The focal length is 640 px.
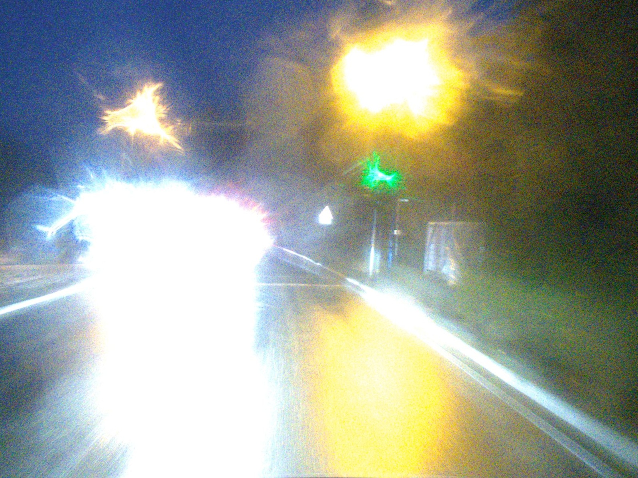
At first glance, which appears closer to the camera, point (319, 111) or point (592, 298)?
point (592, 298)

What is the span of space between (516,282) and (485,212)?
226cm

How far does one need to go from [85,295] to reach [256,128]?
13.0 m

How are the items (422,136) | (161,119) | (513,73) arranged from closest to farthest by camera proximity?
(513,73), (161,119), (422,136)

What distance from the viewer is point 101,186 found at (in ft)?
83.8

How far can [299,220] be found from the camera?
41.0 m

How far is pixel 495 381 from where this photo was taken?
6835 mm

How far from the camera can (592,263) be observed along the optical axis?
7.46 meters

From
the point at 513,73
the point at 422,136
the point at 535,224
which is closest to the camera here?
the point at 535,224

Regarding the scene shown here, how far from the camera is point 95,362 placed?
7571 millimetres

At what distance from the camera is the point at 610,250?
23.9ft

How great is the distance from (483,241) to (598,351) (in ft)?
16.2

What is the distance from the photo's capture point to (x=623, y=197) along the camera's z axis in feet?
23.3

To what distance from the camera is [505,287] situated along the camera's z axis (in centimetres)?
1101

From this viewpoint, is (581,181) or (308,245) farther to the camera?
(308,245)

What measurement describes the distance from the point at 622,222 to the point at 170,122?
2153 centimetres

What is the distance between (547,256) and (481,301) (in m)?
2.41

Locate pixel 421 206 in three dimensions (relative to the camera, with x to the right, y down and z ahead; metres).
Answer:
(4.79, -1.44, 30.14)

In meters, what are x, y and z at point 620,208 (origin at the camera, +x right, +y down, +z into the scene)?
(3.45, -0.34, 7.33)

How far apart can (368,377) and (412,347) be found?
6.52 ft

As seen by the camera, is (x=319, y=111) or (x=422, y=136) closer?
(x=422, y=136)

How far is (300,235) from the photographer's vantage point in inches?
1613

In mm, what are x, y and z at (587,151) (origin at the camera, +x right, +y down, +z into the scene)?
(3138, -976, 7484)
